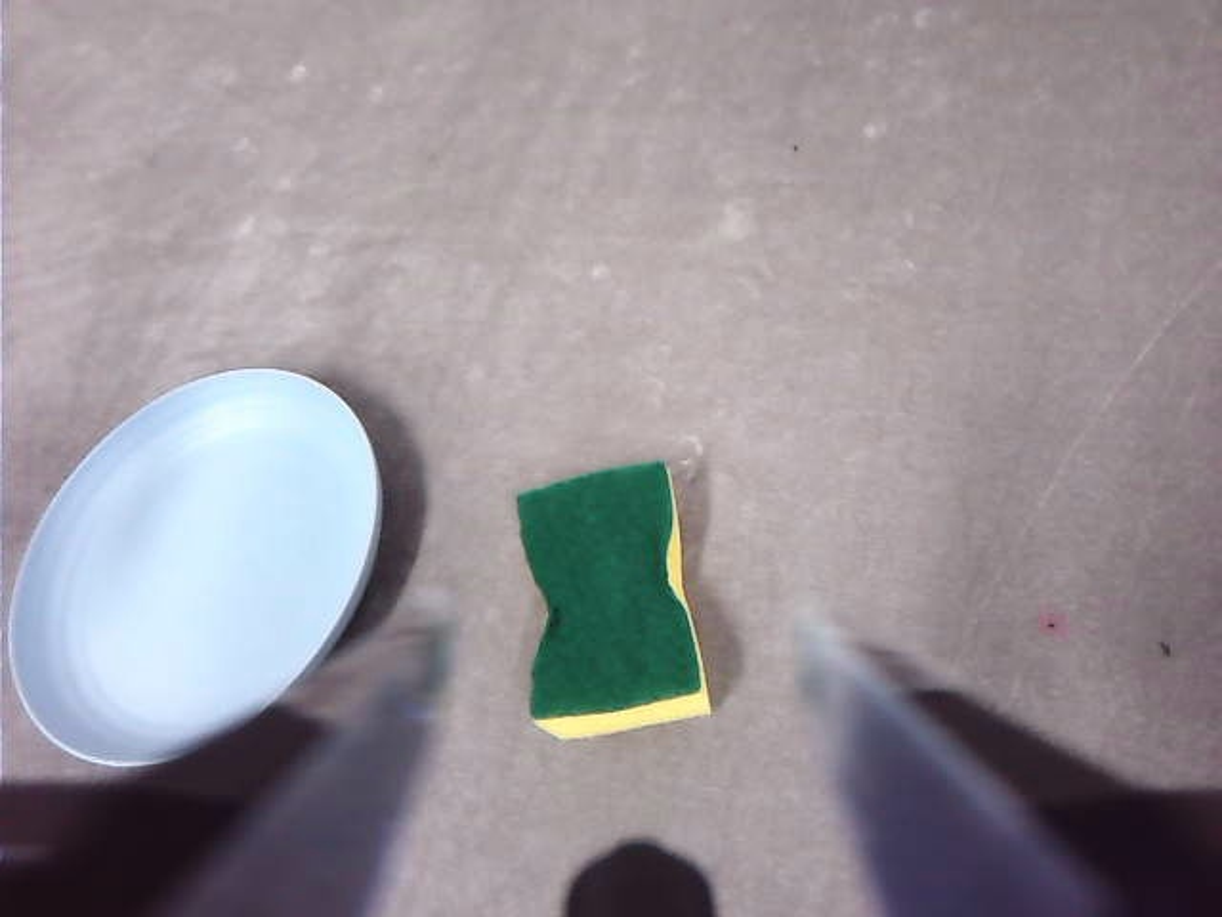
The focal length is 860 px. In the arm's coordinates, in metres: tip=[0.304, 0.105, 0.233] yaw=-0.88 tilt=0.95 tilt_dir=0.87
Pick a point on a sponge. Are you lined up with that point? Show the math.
Sponge: at (611, 595)
Spot straight below the gripper: (764, 840)
Error right in the image ~ -0.049 m
Error up in the image ~ 0.086 m
Image right, in the arm's axes = (cos(yaw), sin(yaw)) = (cos(-0.88), sin(-0.88)) = (0.637, -0.771)
Image up, in the arm's axes = (-sin(yaw), cos(yaw)) = (0.771, 0.637)
Move = error right * image right + error up * image up = -0.049 * (0.637, -0.771) + 0.086 * (0.771, 0.637) = (0.035, 0.093) m
Target = tip + move = (0.304, 0.105) + (0.035, 0.093) = (0.339, 0.198) m
Length of the move = sqrt(0.035**2 + 0.093**2) = 0.099 m
Lined up (within 0.02 m)? 0.099 >= 0.02, so no
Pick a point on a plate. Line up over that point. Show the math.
Plate: at (189, 562)
Spot straight below the gripper: (764, 840)
Error right in the image ~ -0.280 m
Error up in the image ~ 0.137 m
Image right, in the arm's axes = (cos(yaw), sin(yaw)) = (cos(-0.88), sin(-0.88)) = (0.637, -0.771)
Image up, in the arm's axes = (-sin(yaw), cos(yaw)) = (0.771, 0.637)
Move = error right * image right + error up * image up = -0.280 * (0.637, -0.771) + 0.137 * (0.771, 0.637) = (-0.073, 0.303) m
Target = tip + move = (0.304, 0.105) + (-0.073, 0.303) = (0.231, 0.408) m
Length of the move = sqrt((-0.073)**2 + 0.303**2) = 0.312 m
Lined up already (within 0.02 m)? 0.312 >= 0.02, so no
